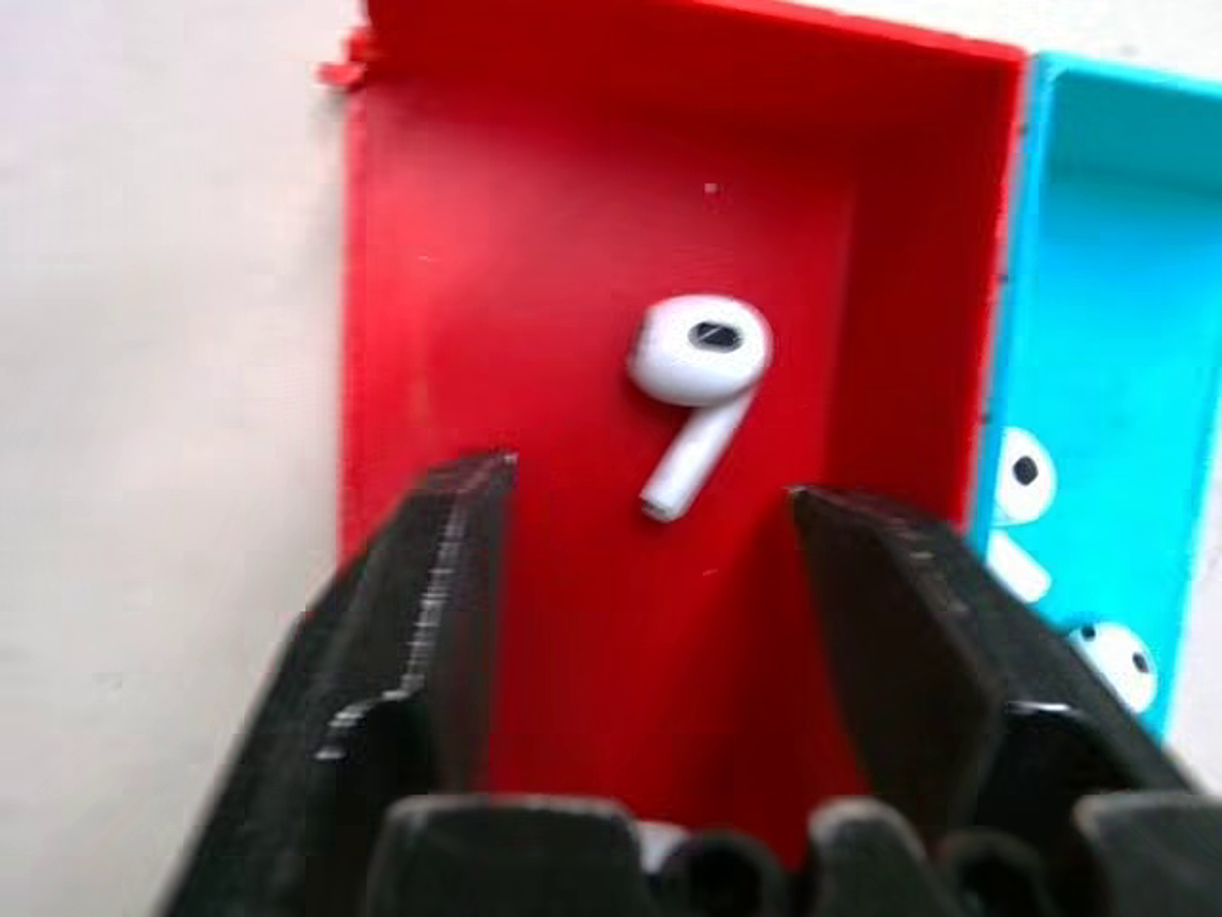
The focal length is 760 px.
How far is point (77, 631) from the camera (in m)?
0.10
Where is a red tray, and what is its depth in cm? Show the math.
Location: (566, 163)
Endpoints: (344, 378), (971, 454)
Span in pixels = sqrt((971 - 344)^2 + (454 - 378)^2) = 632 px
Physical span ≈ 7.8 cm
Depth = focal length * physical span / span in pixels = 760 * 7.8 / 632 = 9.4 cm
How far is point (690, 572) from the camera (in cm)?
11.0
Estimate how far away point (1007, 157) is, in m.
0.08
